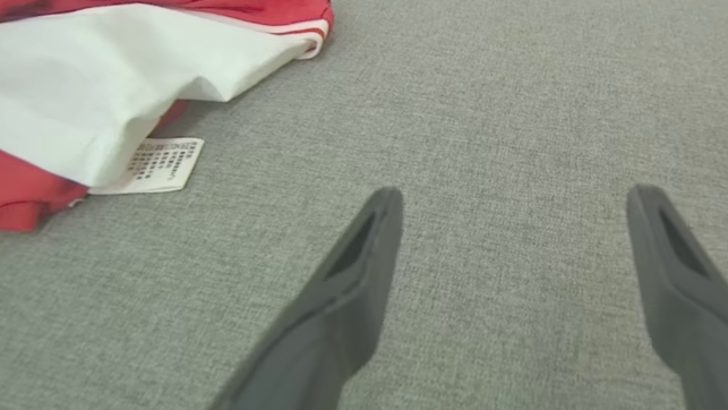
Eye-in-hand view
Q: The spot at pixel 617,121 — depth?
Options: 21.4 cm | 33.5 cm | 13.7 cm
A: 21.4 cm
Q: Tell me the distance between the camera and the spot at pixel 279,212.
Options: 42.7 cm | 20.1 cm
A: 20.1 cm
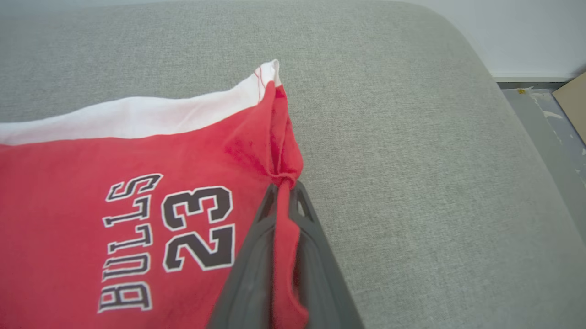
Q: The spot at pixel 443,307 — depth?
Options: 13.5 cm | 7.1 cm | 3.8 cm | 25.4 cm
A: 13.5 cm
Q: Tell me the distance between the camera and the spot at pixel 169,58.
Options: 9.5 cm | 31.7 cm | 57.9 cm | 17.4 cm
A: 17.4 cm
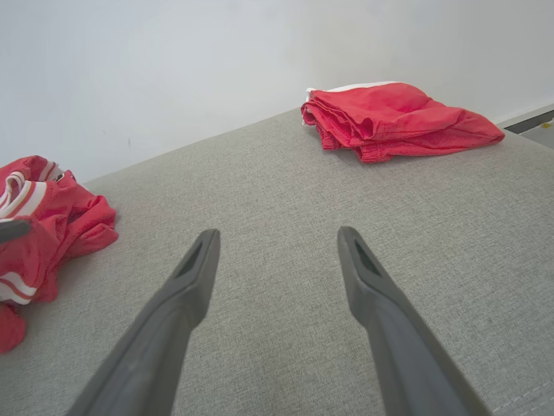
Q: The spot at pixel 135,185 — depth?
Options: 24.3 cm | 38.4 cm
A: 38.4 cm
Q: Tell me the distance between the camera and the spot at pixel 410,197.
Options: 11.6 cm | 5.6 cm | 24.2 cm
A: 24.2 cm
